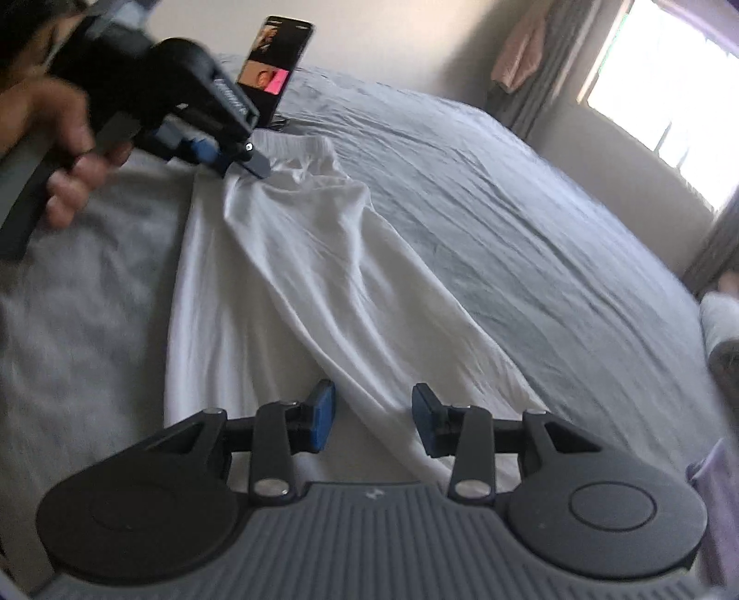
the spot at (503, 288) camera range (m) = 0.317
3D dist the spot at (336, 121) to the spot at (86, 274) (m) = 0.526
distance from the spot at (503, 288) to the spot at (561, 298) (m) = 0.105
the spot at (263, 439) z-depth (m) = 0.072
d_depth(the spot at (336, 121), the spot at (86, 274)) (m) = 0.406
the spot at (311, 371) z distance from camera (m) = 0.148
